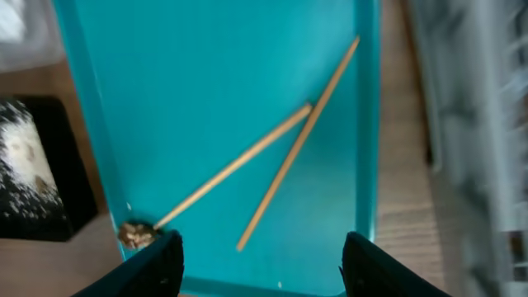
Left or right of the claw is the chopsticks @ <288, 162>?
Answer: right
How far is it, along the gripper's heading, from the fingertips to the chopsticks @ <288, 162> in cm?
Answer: 15.7
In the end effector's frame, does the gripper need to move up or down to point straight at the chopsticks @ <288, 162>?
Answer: down
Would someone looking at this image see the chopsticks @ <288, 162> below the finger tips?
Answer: no
